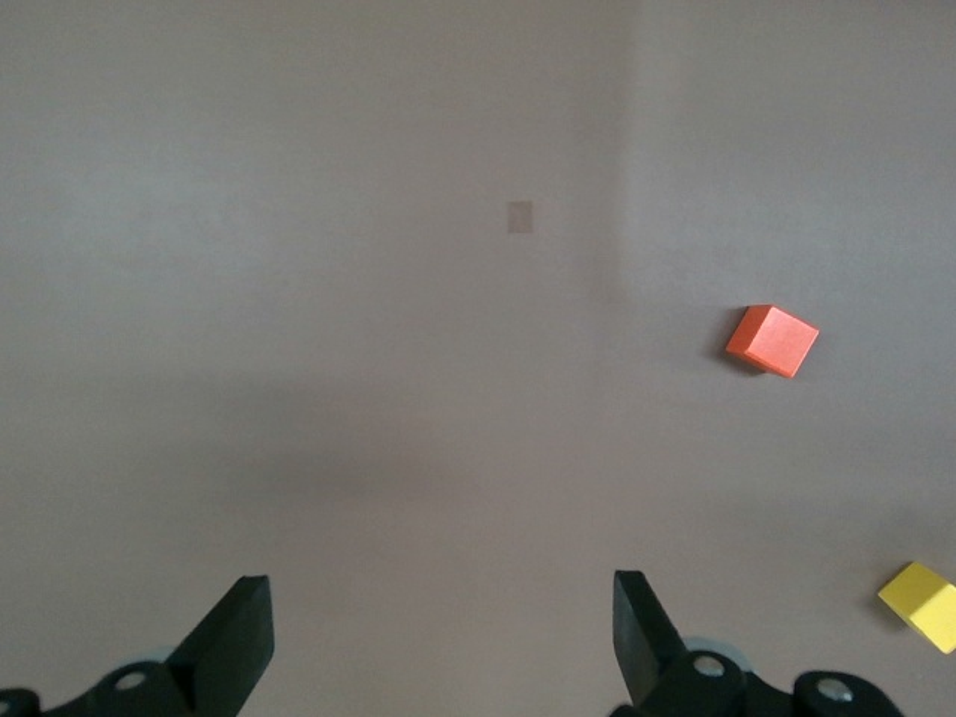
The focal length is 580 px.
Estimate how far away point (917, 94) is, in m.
0.526
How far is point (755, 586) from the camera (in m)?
0.577
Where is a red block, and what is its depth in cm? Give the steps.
Pixel: (771, 339)
Opposite edges: (758, 366), (786, 313)
Span in pixels = √((786 − 758)² + (366 − 313)²) = 60 px
Real span ≈ 5.2 cm
Distance = focal length × real span ÷ span in pixels = 580 × 5.2 ÷ 60 = 50.3 cm
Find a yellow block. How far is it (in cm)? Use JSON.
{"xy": [920, 596], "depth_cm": 53.7}
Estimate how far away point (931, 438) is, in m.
0.557
